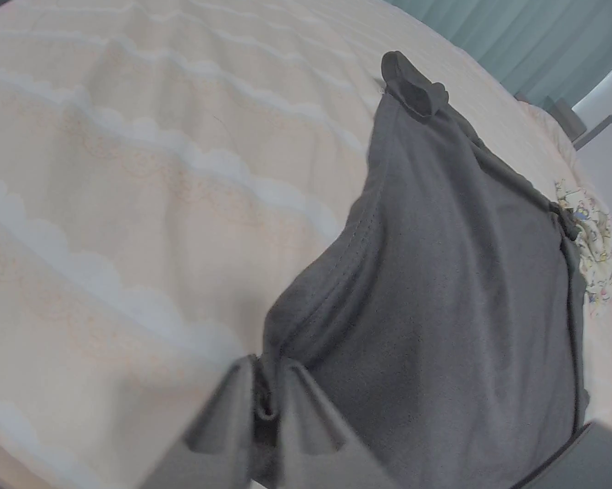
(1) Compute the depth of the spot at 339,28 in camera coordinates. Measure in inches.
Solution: Estimated at 10.8 inches.
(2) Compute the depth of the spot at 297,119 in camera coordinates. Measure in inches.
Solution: Estimated at 5.8 inches.
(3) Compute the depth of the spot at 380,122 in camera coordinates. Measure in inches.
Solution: Estimated at 7.1 inches.
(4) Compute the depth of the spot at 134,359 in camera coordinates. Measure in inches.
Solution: Estimated at 2.7 inches.
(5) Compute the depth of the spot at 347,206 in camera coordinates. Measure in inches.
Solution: Estimated at 5.2 inches.
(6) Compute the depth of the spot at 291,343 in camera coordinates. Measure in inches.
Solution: Estimated at 3.6 inches.
